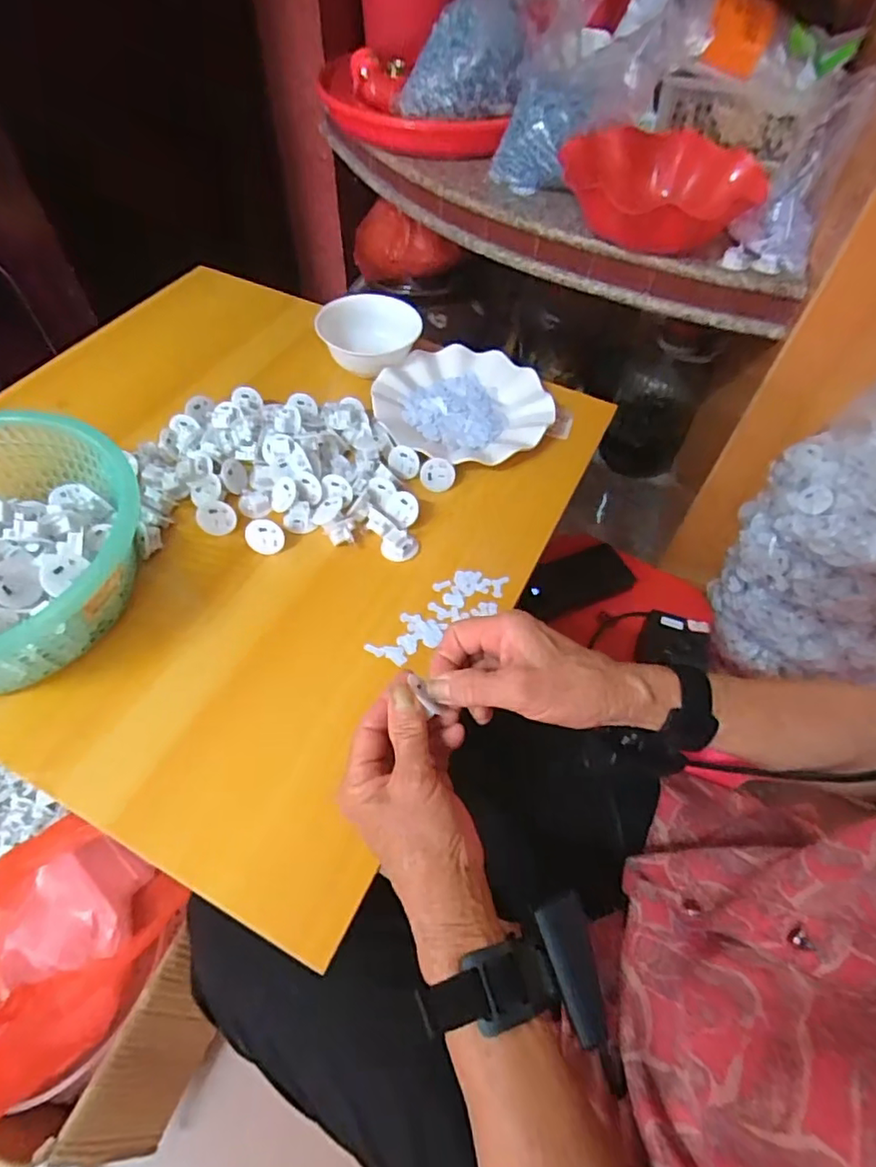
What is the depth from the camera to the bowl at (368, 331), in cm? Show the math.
Edge pixels: (314, 330), (423, 330)
Real size across the line of sight ~ 12.3 cm
Size in pixels = 423 - 314 = 109 px
Focal length ~ 580 px
Distance from the camera = focal length * real size / size in pixels = 580 * 12.3 / 109 = 65.4 cm
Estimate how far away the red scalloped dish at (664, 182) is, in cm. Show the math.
Edge pixels: (562, 171), (769, 185)
Real size across the line of sight ~ 24.3 cm
Size in pixels = sqrt((769 - 562)**2 + (185 - 171)**2) = 207 px
Distance from the camera = focal length * real size / size in pixels = 580 * 24.3 / 207 = 68.1 cm
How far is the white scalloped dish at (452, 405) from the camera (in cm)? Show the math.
Edge pixels: (370, 391), (555, 421)
Real size across the line of sight ~ 20.0 cm
Size in pixels = sqrt((555 - 370)**2 + (421 - 391)**2) = 187 px
Distance from the camera = focal length * real size / size in pixels = 580 * 20.0 / 187 = 62.0 cm
